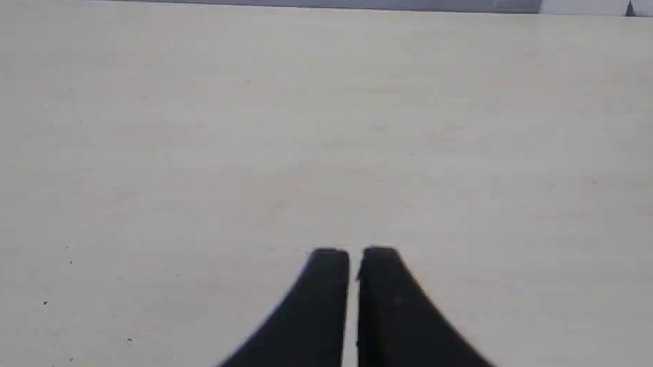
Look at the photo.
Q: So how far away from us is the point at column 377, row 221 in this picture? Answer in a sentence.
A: The distance between the lens and the point at column 377, row 221 is 406mm.
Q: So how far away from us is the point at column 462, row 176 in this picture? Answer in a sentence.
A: The distance between the lens and the point at column 462, row 176 is 452mm.
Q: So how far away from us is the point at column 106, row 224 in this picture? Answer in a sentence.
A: The distance between the lens and the point at column 106, row 224 is 390mm.
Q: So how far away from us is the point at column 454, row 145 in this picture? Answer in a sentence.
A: The distance between the lens and the point at column 454, row 145 is 484mm.
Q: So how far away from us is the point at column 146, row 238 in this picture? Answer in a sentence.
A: The distance between the lens and the point at column 146, row 238 is 382mm.
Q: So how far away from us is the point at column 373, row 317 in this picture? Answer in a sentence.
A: The distance between the lens and the point at column 373, row 317 is 92mm.
